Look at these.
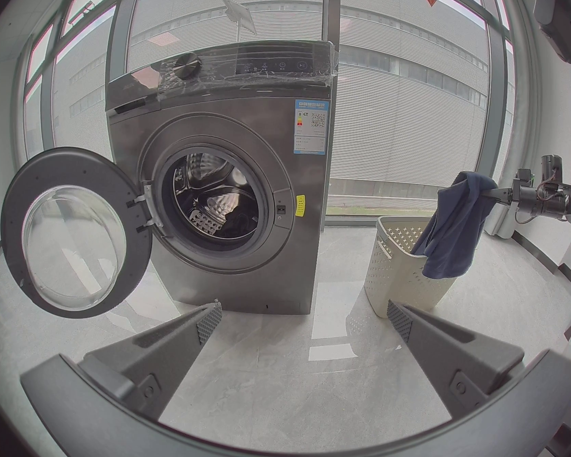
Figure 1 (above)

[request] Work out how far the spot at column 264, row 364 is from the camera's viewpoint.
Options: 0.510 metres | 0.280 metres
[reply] 0.510 metres
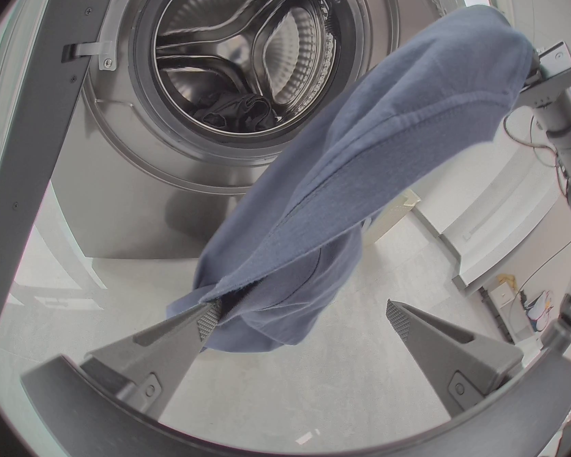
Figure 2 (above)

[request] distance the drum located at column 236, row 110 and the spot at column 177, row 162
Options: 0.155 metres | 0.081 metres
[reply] 0.155 metres
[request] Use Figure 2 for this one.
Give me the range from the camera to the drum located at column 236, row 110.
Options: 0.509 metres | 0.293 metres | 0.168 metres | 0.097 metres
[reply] 0.293 metres
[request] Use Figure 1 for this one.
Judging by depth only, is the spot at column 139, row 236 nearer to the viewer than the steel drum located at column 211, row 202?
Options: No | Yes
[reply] Yes
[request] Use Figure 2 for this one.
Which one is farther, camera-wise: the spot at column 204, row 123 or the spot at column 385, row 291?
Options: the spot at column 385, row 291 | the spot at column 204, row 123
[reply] the spot at column 385, row 291
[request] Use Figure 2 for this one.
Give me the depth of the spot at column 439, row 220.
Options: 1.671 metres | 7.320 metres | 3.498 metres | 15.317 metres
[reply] 1.671 metres
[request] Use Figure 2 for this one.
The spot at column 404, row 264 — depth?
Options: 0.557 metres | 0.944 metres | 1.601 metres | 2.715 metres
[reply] 0.944 metres
